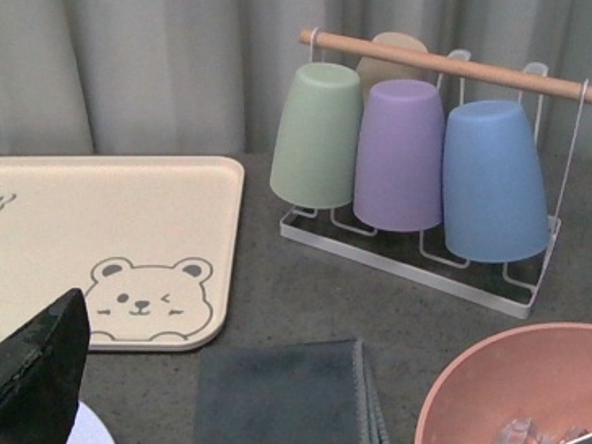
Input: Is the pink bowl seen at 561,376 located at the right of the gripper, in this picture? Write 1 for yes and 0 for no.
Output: 1
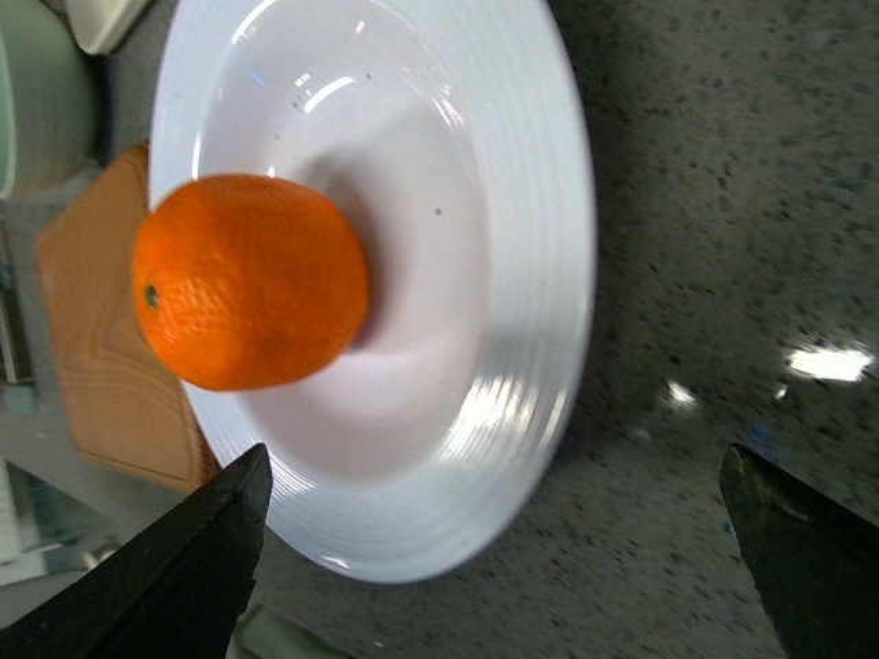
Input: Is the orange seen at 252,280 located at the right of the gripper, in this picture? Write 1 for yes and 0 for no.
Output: 0
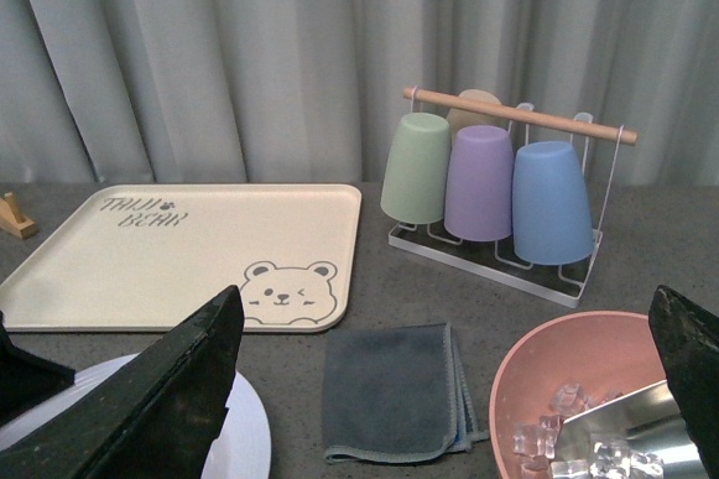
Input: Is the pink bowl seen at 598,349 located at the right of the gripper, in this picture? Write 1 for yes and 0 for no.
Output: 1
